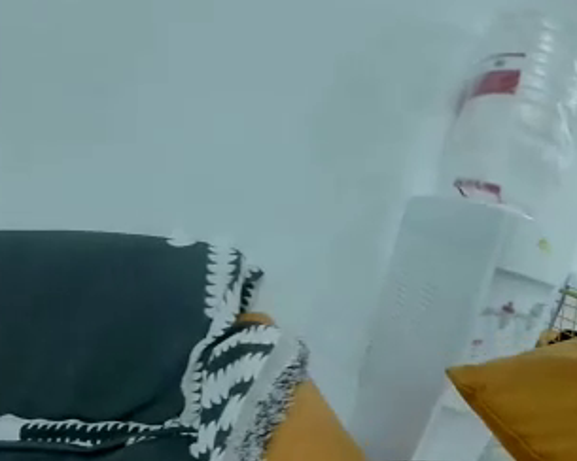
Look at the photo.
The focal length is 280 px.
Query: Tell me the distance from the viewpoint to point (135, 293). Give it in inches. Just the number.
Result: 17.2
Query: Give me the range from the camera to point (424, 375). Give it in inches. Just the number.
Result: 17.4
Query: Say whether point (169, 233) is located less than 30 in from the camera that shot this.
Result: yes
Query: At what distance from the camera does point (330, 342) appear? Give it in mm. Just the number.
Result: 622
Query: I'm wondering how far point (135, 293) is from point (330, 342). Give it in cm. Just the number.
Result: 40.8
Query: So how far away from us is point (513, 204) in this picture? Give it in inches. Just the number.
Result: 17.6
